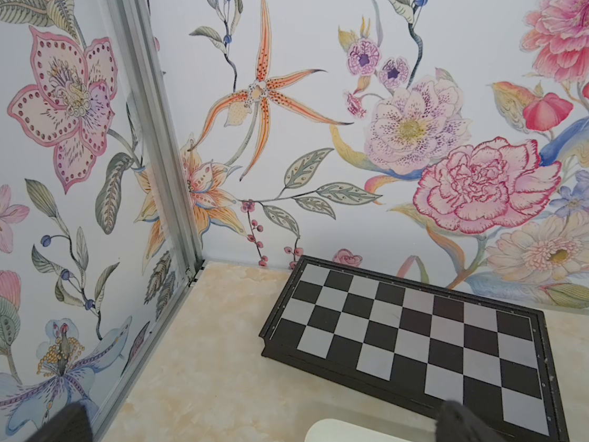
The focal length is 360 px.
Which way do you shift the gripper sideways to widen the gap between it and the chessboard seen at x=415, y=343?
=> left
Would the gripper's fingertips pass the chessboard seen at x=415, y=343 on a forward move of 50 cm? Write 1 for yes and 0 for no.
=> 1
